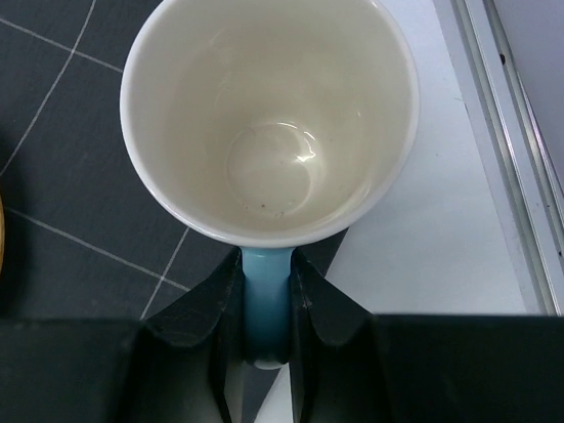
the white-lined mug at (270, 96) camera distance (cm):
15.6
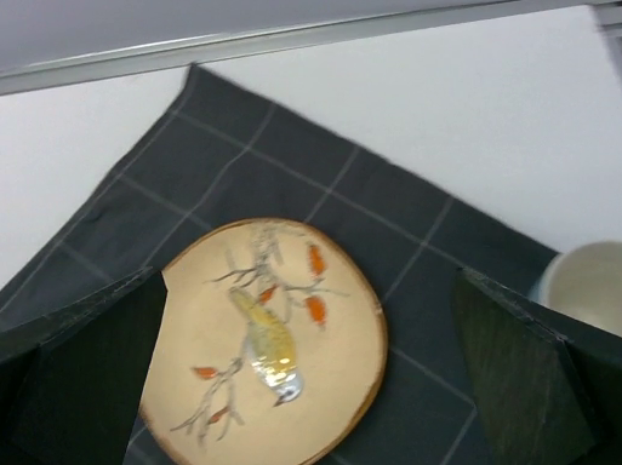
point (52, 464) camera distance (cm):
8.8
